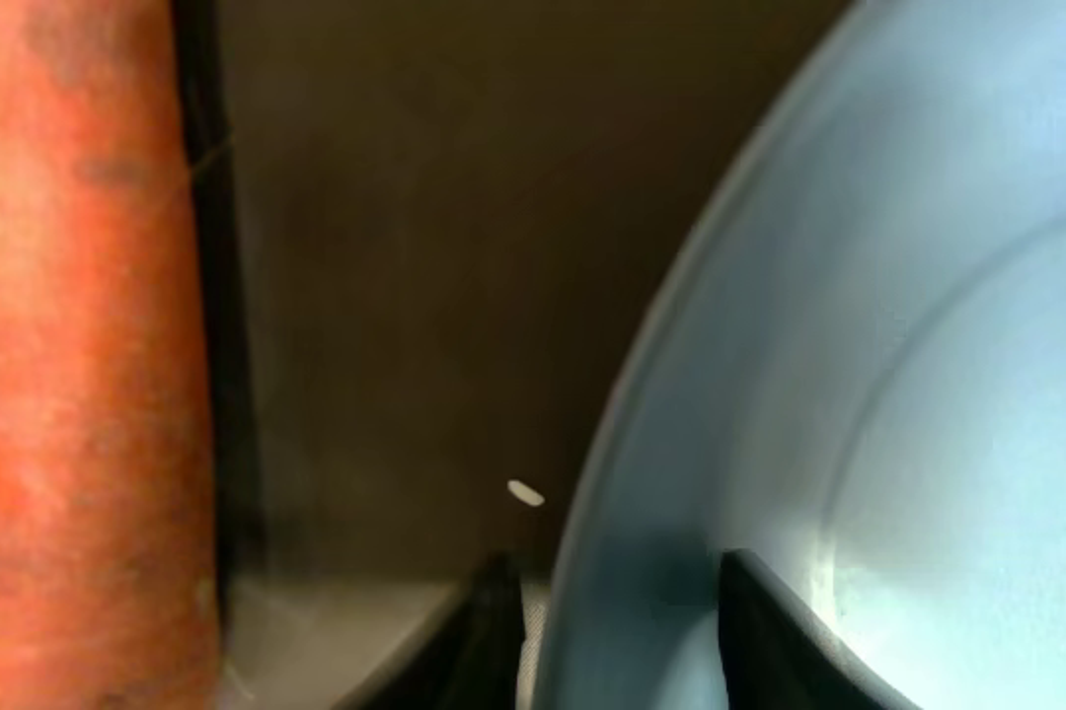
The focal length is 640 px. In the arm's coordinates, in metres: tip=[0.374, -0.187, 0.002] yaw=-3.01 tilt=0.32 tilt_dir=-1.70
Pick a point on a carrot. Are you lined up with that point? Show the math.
Carrot: pixel (97, 515)
Where the gripper would land: (608, 557)
Error right in the picture: about -0.059 m
Error up in the picture: about 0.019 m
Picture right, in the arm's axes = (cos(yaw), sin(yaw)) = (cos(-3.01), sin(-3.01)) = (-0.991, -0.131)
Picture up, in the arm's axes = (-sin(yaw), cos(yaw)) = (0.131, -0.991)
Move = error right * picture right + error up * picture up = -0.059 * (-0.991, -0.131) + 0.019 * (0.131, -0.991) = (0.061, -0.011) m
New position = tip + move = (0.374, -0.187) + (0.061, -0.011) = (0.435, -0.198) m
Length of the move = sqrt(0.061^2 + (-0.011)^2) = 0.062 m
Lined up (within 0.02 m)? 0.062 >= 0.02, so no
